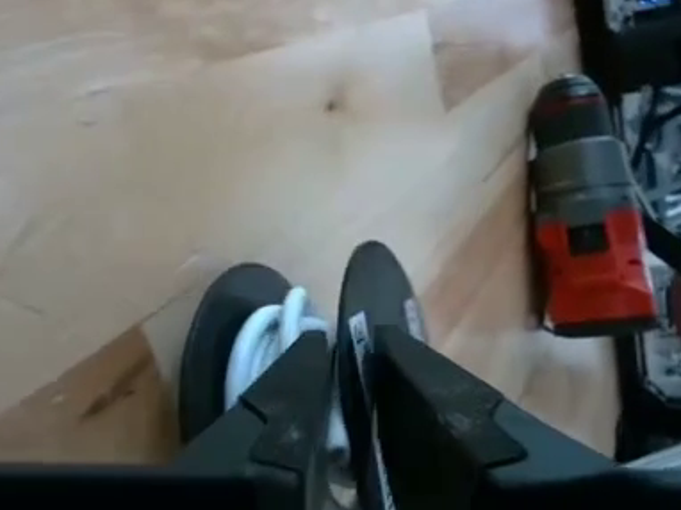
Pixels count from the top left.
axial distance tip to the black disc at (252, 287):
3.4 cm
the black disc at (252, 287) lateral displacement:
1.9 cm to the left
